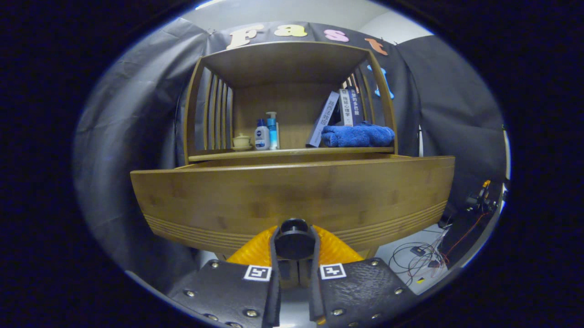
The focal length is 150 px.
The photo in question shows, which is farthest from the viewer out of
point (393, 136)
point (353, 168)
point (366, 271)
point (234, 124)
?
point (234, 124)

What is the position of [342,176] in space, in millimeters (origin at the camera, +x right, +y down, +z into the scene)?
(50, 7, 155)

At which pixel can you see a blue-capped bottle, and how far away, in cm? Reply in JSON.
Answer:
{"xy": [262, 135], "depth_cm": 55.3}

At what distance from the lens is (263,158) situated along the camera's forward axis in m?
0.33

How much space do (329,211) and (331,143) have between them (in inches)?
8.62

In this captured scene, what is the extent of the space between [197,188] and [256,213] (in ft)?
0.27

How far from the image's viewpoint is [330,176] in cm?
15.4

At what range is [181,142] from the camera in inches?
23.11

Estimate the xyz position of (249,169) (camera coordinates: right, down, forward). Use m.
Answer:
(-0.048, -0.001, 0.153)

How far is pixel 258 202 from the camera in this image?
0.519 feet

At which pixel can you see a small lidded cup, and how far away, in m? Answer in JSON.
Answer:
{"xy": [242, 141], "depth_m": 0.552}

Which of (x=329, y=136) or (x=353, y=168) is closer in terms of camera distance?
(x=353, y=168)

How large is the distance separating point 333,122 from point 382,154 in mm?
328

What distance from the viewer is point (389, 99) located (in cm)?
29.7

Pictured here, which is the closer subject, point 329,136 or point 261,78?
point 329,136

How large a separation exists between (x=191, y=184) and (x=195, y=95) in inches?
13.15

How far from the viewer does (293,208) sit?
6.28 inches

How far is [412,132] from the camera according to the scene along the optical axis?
0.78 metres

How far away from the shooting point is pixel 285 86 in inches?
24.04

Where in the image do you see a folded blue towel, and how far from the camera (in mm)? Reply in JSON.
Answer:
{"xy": [358, 135], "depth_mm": 309}

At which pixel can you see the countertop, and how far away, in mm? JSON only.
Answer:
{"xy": [292, 154], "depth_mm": 315}
